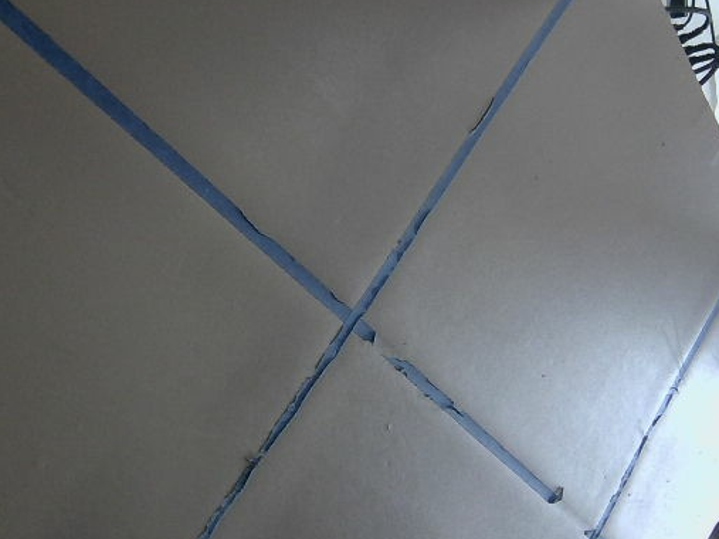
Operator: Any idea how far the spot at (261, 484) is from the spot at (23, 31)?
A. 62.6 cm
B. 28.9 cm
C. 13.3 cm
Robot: B
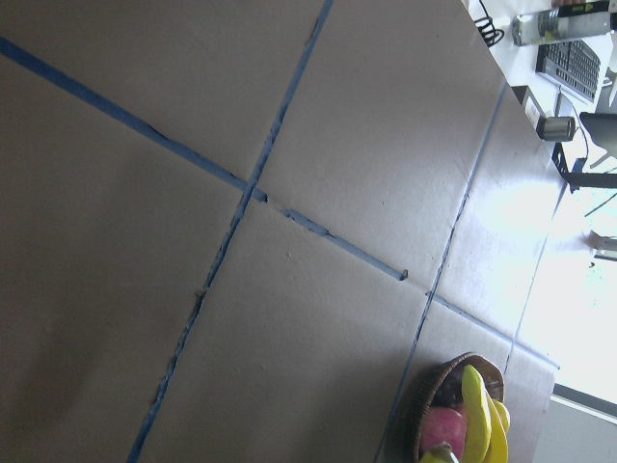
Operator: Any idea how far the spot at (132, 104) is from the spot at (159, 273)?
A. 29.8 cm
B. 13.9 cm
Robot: B
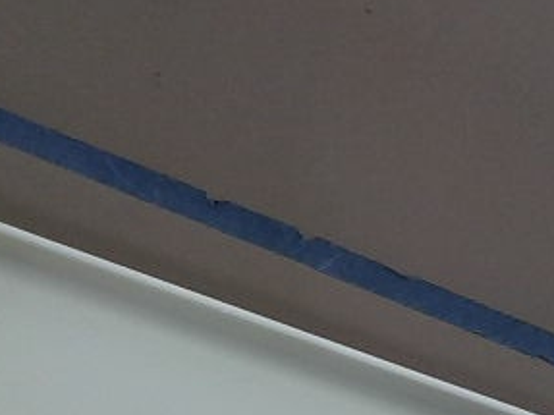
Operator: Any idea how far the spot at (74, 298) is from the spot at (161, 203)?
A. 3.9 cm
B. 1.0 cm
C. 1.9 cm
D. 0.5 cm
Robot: A
